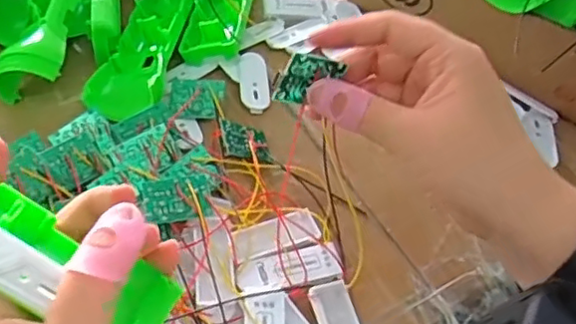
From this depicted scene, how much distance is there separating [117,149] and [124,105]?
0.144ft

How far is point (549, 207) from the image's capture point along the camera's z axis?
27.4cm

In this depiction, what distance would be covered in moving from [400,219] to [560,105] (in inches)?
5.80

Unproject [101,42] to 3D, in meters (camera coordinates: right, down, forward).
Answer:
(-0.123, -0.079, 0.402)

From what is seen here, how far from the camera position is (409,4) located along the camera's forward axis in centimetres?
43.4

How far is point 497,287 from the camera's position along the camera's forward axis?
34.3 cm

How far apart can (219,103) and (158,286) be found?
166 millimetres

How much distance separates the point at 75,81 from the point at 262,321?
0.707ft

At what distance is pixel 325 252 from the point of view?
0.340m

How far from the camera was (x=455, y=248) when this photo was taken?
1.150ft

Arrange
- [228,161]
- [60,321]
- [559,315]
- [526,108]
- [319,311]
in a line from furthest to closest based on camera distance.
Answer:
[526,108] → [228,161] → [319,311] → [559,315] → [60,321]

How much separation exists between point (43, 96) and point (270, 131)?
151 millimetres

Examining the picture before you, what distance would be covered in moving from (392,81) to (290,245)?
0.102m

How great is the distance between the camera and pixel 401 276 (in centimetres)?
34.6

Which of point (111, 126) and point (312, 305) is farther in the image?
point (111, 126)

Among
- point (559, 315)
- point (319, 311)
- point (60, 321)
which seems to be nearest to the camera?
point (60, 321)

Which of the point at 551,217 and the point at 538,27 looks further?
the point at 538,27

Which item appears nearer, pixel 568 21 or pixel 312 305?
pixel 312 305

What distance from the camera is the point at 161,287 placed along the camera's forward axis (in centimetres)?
25.8

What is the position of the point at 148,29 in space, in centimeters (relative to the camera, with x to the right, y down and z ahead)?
(-9.5, -9.0, 41.7)

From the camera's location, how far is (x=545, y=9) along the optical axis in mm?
398

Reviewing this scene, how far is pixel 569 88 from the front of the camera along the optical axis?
0.402 metres

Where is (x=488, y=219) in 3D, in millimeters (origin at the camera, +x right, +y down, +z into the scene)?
(89, 25, 280)
